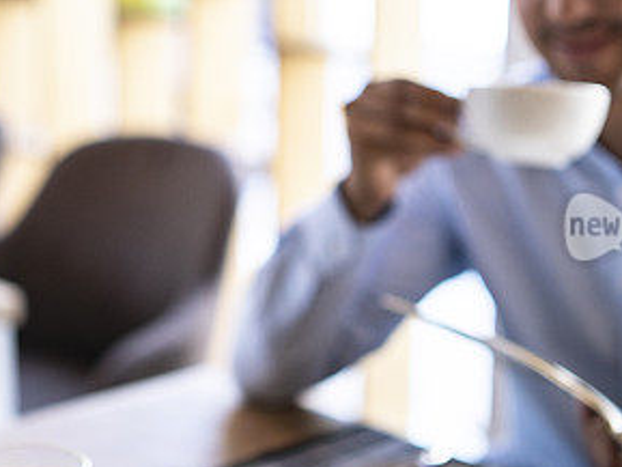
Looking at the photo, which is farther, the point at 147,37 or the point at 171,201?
the point at 147,37

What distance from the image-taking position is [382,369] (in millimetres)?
2851

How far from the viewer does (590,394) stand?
1.20 meters

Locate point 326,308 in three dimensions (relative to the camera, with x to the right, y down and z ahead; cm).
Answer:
(2, 8, 155)

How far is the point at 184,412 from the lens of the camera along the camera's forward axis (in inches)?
56.6

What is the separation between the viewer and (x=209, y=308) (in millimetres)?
2294

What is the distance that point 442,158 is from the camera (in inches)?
62.6

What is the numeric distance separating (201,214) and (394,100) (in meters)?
0.99

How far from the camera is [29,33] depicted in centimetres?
388

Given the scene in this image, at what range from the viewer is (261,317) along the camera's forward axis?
60.6 inches

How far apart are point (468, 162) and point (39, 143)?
244 cm

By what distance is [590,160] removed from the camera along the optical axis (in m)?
1.52

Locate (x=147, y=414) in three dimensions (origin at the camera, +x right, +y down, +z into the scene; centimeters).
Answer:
(-16, 18, 142)

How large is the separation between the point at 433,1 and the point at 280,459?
61.0 inches

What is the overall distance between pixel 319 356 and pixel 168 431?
19 centimetres

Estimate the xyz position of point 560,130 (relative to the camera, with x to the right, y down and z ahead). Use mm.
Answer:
(209, -87, 1248)

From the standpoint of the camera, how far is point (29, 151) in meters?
3.92

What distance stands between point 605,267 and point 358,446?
0.33 metres

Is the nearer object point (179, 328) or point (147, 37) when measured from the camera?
point (179, 328)

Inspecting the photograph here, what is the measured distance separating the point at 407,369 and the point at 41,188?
78cm
